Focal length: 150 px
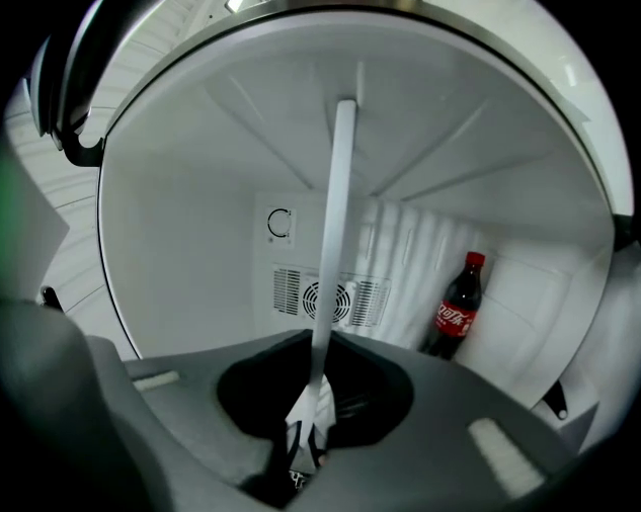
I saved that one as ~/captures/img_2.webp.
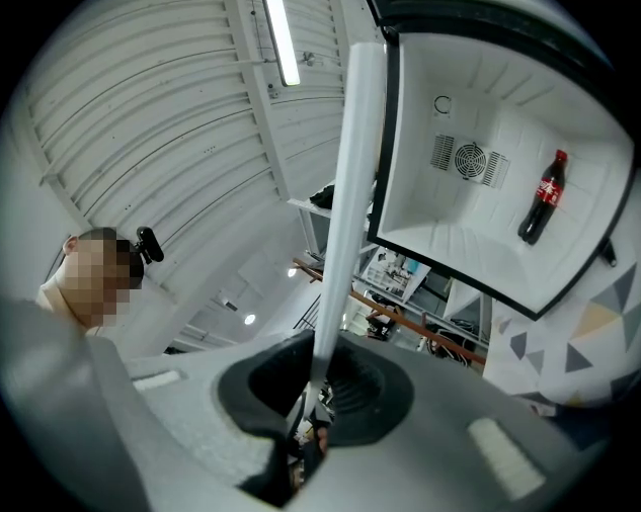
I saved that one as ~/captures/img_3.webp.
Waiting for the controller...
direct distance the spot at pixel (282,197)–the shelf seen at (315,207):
1.359 metres
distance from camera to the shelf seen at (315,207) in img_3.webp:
0.974 metres
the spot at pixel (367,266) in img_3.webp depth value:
1.345 metres
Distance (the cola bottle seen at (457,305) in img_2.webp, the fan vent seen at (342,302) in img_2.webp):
0.179 metres
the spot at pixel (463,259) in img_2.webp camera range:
0.203 metres
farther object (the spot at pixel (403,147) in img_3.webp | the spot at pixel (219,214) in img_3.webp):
The spot at pixel (219,214) in img_3.webp
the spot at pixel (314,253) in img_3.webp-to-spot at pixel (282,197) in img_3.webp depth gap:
0.630 metres
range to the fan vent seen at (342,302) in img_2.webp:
0.244 metres
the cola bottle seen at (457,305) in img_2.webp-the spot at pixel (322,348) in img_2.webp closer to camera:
The spot at pixel (322,348) in img_2.webp
